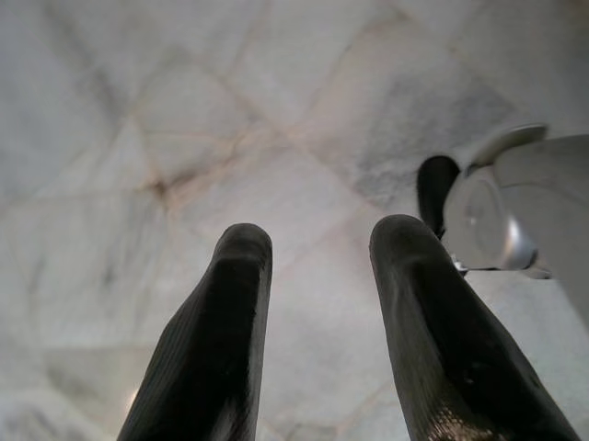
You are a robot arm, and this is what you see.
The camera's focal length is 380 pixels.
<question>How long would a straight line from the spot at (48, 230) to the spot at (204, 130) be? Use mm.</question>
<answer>409</answer>
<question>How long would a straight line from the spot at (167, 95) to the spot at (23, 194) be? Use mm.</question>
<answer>402</answer>
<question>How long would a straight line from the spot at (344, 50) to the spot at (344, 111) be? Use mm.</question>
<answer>92</answer>
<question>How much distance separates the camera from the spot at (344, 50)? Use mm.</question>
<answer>583</answer>
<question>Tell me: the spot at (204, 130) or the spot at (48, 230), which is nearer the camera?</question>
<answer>spot at (204, 130)</answer>
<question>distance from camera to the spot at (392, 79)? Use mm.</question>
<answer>577</answer>
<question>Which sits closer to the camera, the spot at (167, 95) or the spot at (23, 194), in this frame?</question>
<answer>spot at (167, 95)</answer>
